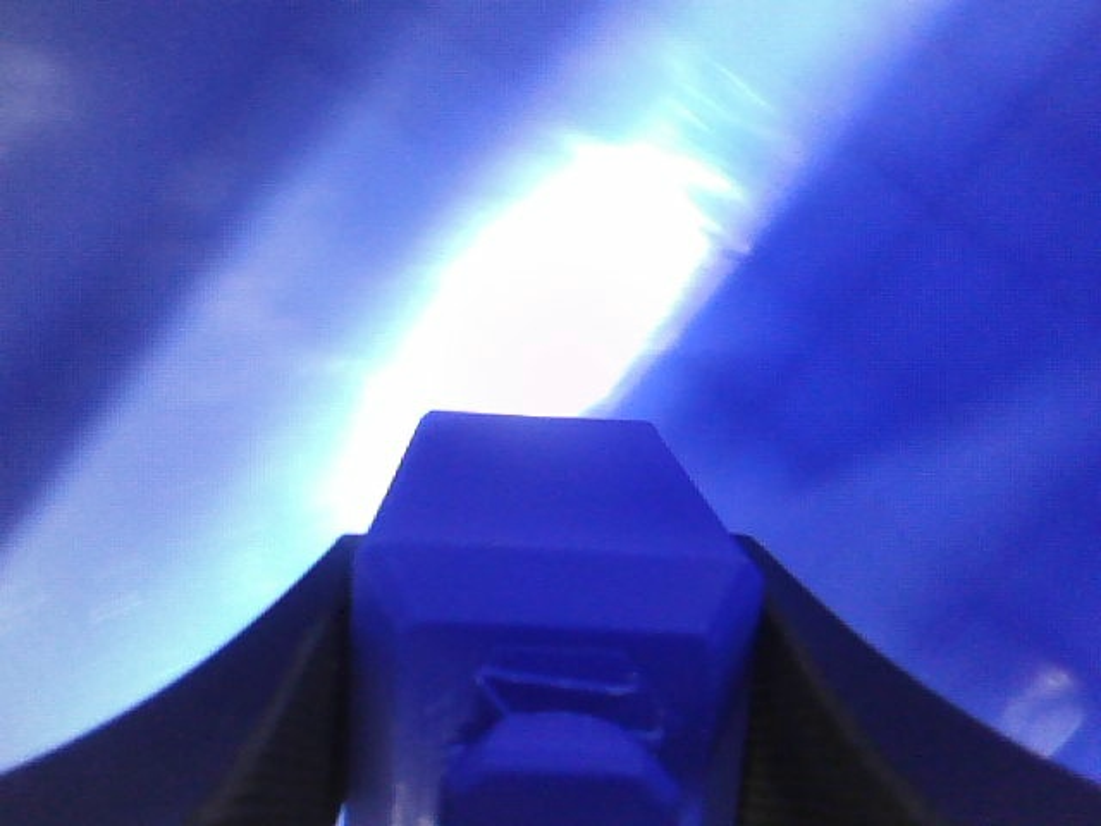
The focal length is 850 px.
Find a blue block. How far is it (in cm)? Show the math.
Pixel: (556, 603)
Opposite edges: (352, 618), (753, 625)
Size in pixels = sqrt((753 - 352)**2 + (625 - 618)**2) = 401 px
Actual size ~ 4.3 cm
Distance = focal length * actual size / size in pixels = 850 * 4.3 / 401 = 9.1 cm
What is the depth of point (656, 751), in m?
0.084
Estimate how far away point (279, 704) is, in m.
0.076
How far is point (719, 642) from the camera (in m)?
0.086
